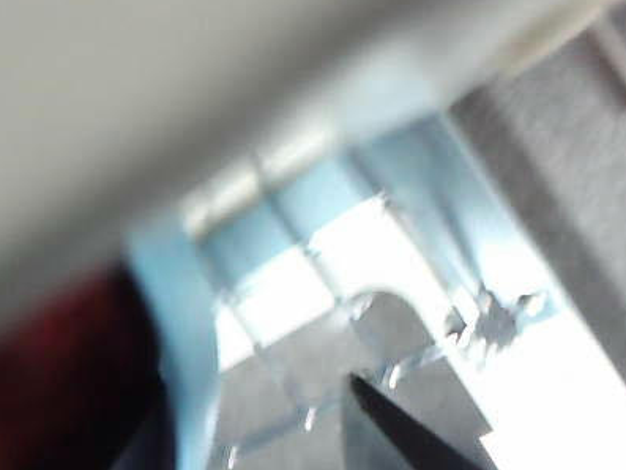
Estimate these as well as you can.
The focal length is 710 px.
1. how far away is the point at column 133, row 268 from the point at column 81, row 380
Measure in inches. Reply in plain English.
Measured point to point, the point at column 81, row 380 and the point at column 133, row 268 are 1.0 in apart.
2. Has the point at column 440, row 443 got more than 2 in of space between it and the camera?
Yes.
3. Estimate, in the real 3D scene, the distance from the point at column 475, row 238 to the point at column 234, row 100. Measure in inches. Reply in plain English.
The estimated distance from the point at column 234, row 100 to the point at column 475, row 238 is 5.6 in.
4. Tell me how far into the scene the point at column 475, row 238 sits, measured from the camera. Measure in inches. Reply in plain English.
From the viewpoint of this photo, the point at column 475, row 238 is 8.9 in away.
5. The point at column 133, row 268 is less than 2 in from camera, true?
No.
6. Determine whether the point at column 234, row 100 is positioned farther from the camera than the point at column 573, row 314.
No.
